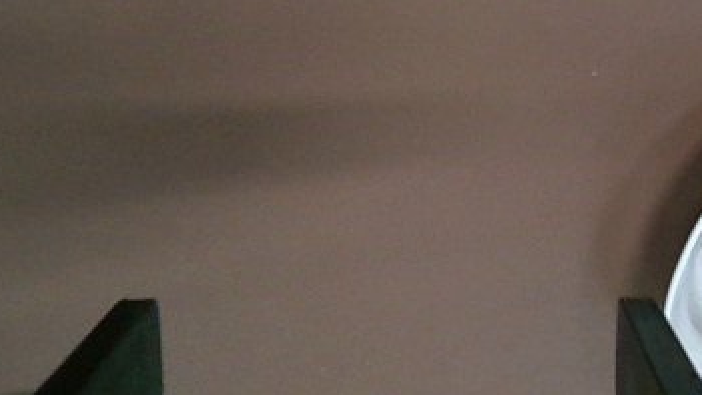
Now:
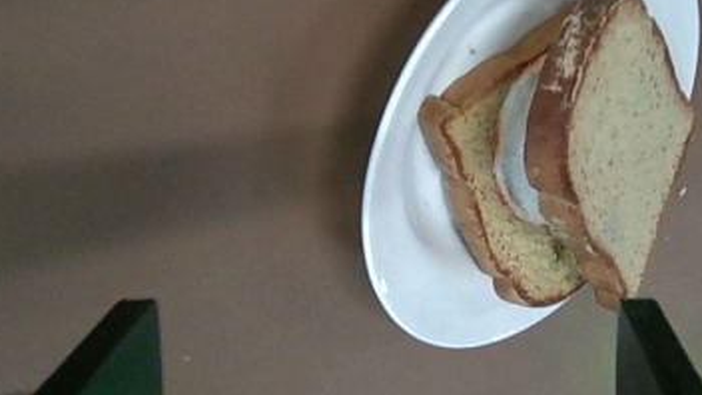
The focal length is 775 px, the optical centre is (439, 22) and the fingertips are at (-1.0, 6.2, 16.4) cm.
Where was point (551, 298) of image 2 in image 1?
out of view
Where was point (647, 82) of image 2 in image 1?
out of view
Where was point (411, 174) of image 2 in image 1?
[693, 278]
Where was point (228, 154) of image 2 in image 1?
[568, 262]
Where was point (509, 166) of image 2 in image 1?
out of view
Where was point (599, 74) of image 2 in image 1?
out of view
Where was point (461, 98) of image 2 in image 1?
out of view
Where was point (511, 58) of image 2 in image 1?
out of view
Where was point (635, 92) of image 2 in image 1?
out of view
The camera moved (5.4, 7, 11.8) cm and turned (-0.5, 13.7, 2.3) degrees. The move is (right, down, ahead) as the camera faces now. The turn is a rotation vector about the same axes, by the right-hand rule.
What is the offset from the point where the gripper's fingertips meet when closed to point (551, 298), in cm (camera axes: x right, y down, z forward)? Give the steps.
In image 1: out of view, so can't triangulate
Estimated depth ≈ 38.8 cm
Right of the camera = (x - centre x) × depth / focal length = (551 - 439) × 38.8 / 775 = 5.6 cm
Down from the camera = (y - centre y) × depth / focal length = (298 - 22) × 38.8 / 775 = 13.8 cm
Offset = (right, down, depth) - fingertips = (5.6, 13.8, 38.8) - (-1.0, 6.2, 16.4) = (6.6, 7.6, 22.4) cm
If I closed now, would that point be between the fingertips? no
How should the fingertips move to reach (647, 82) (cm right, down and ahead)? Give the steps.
In image 1: out of view, so can't triangulate
Estimated depth ≈ 35.8 cm
Right of the camera = (x - centre x) × depth / focal length = (647 - 439) × 35.8 / 775 = 9.6 cm
Down from the camera = (y - centre y) × depth / focal length = (82 - 22) × 35.8 / 775 = 2.8 cm
Offset = (right, down, depth) - fingertips = (9.6, 2.8, 35.8) - (-1.0, 6.2, 16.4) = (10.6, -3.4, 19.4) cm
If I closed now, would that point be between the fingertips? no
